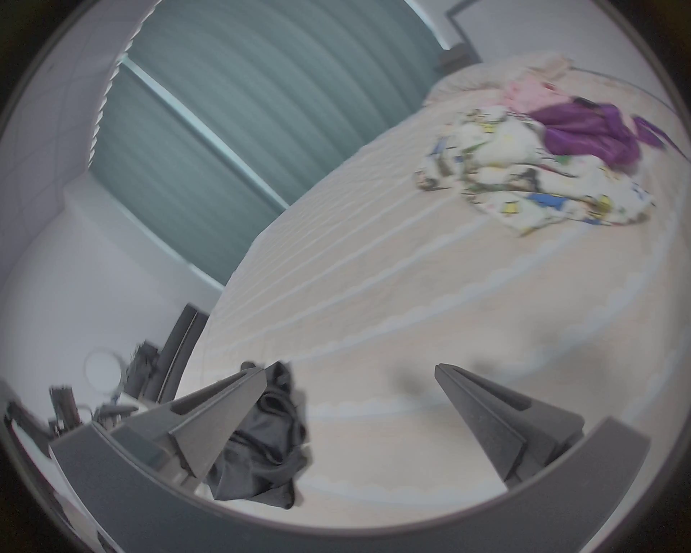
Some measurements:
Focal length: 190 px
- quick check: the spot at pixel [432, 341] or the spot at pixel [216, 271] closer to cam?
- the spot at pixel [432, 341]
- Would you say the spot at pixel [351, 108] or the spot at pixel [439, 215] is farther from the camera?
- the spot at pixel [351, 108]
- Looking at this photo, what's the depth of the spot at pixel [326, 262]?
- about 14.4in
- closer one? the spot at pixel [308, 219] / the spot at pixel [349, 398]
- the spot at pixel [349, 398]
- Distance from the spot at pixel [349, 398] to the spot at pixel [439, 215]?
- about 10.0in
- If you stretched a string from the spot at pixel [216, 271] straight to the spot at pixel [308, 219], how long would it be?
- about 82.7in
